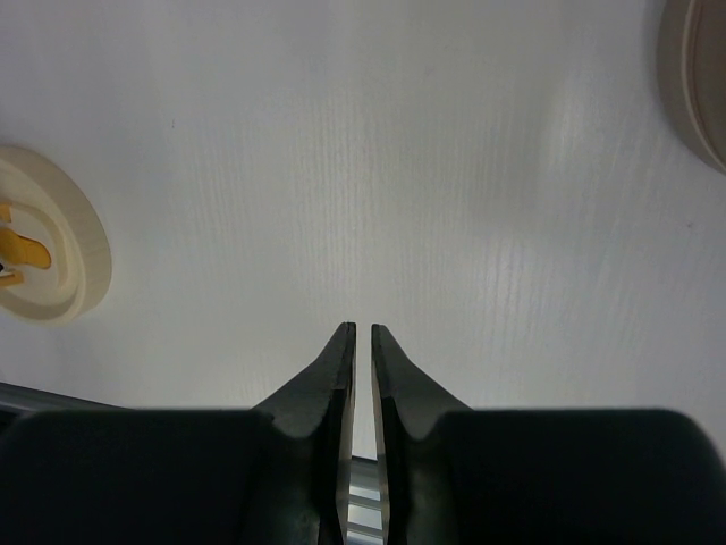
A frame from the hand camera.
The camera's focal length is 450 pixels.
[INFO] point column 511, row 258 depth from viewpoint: 0.213 metres.
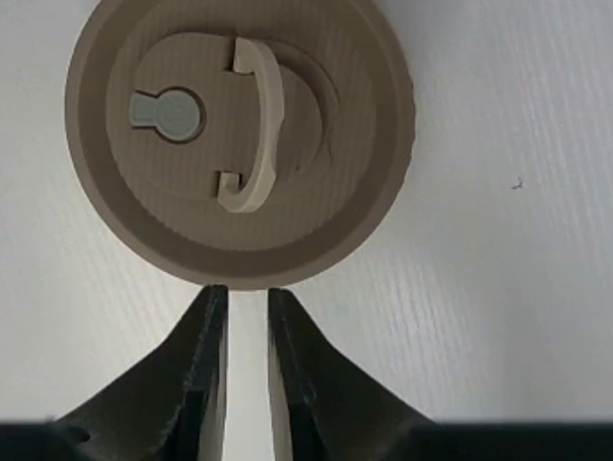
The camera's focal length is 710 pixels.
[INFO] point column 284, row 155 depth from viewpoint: 0.225 metres.
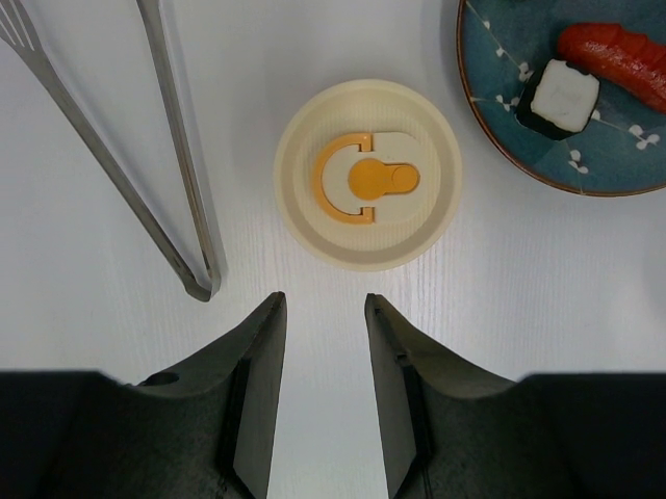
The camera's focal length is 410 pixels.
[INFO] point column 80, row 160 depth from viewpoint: 0.313 metres.
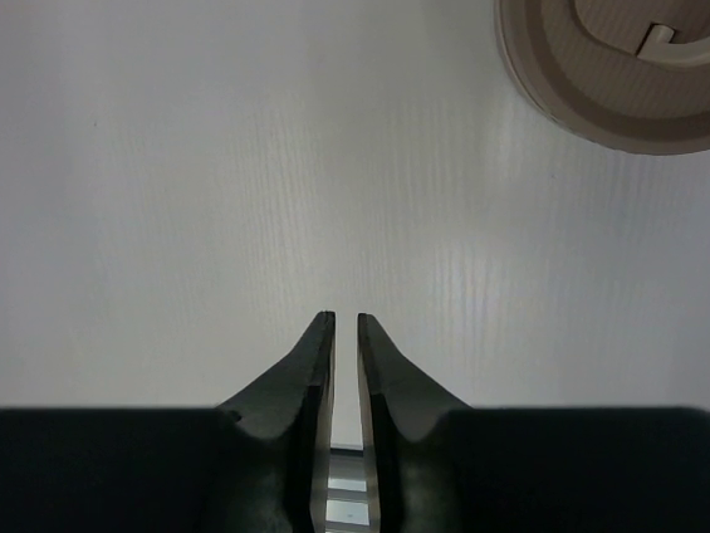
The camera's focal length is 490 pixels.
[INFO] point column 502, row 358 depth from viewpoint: 0.281 metres.
